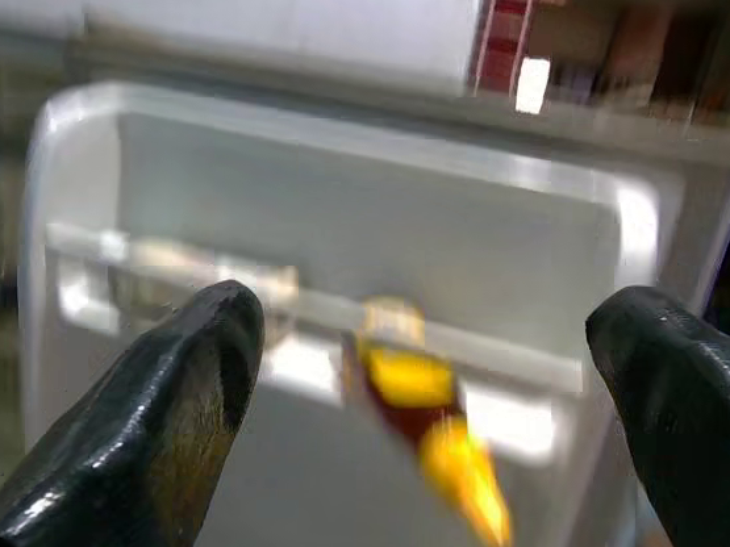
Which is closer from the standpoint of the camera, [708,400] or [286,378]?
[708,400]

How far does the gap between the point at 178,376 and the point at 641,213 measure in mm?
295

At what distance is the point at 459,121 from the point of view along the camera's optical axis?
0.324 meters

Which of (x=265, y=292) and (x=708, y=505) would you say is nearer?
(x=708, y=505)

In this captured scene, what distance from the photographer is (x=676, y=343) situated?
7.6 centimetres

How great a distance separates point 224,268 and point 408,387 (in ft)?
0.495

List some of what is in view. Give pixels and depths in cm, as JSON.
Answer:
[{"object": "packet", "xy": [416, 393], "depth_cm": 29.3}]

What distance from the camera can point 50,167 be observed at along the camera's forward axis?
0.312 meters

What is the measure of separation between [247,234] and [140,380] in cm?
31.3

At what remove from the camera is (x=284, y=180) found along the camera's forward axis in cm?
35.4

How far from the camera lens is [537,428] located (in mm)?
279

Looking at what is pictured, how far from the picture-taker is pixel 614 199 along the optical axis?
0.299 meters

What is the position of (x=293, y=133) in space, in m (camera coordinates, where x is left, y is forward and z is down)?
(0.046, 0.347, -0.090)

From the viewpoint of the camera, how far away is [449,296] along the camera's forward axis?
1.101ft

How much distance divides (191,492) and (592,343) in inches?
2.97

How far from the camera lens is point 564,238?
0.308 m

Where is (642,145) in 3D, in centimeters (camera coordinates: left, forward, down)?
(-15.8, 29.9, -7.3)
